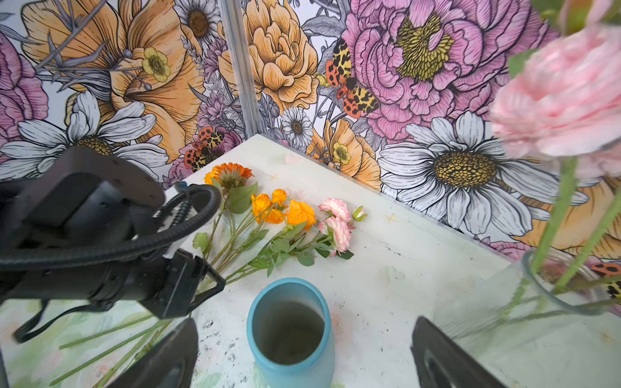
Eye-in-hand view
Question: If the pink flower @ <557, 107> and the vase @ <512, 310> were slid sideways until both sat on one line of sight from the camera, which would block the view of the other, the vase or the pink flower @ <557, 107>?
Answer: the pink flower

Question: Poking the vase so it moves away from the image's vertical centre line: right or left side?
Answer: left

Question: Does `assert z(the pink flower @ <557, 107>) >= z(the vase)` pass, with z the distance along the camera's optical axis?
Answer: no

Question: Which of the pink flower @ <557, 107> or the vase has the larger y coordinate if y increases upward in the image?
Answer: the pink flower

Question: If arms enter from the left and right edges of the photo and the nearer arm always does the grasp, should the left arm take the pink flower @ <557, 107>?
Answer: no

